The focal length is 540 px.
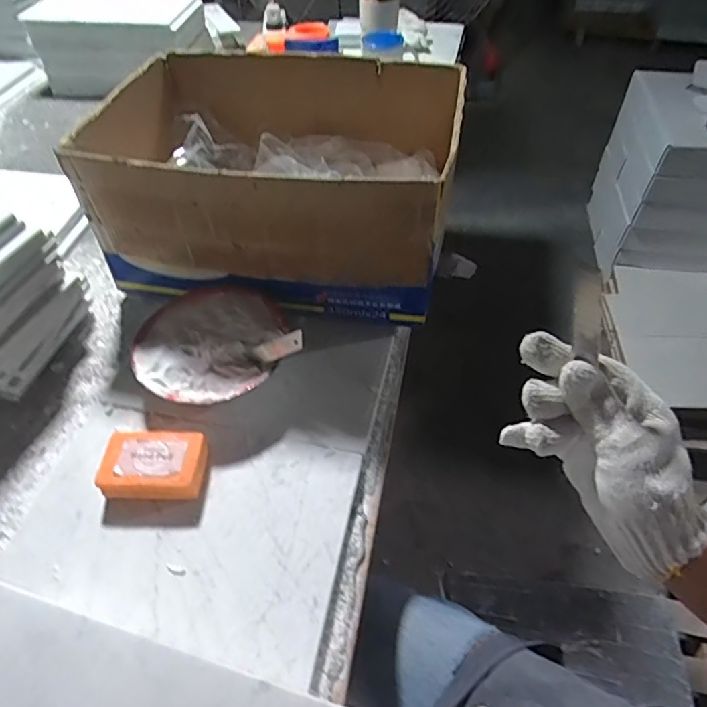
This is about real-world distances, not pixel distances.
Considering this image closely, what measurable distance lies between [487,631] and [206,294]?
18.60 inches

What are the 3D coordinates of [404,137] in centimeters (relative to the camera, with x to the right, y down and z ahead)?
(7.3, -31.1, 77.3)

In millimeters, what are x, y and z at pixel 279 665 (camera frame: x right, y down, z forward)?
(-59, 248, 427)

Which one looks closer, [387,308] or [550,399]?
[550,399]

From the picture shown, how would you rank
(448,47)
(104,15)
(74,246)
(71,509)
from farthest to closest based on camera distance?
1. (448,47)
2. (104,15)
3. (74,246)
4. (71,509)

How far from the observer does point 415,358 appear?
1393mm

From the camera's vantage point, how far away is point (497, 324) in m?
1.380

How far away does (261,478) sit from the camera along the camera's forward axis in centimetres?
53.4

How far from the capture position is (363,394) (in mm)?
613

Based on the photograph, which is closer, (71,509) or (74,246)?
(71,509)

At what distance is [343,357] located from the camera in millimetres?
630

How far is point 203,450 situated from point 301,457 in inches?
3.82

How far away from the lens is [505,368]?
53.32 inches

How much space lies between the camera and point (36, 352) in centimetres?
61.7

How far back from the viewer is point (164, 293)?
0.700m

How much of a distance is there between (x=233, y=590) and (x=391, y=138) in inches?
24.85

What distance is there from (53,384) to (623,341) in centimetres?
137.3

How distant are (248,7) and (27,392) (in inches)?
57.82

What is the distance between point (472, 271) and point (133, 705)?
60.2cm

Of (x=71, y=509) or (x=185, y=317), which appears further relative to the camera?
(x=185, y=317)

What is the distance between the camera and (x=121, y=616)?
44.6 centimetres

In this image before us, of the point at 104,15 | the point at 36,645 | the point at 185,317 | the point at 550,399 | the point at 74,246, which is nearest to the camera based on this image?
the point at 550,399

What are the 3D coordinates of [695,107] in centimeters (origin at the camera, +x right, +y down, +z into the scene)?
(91.8, -66.1, 144.1)
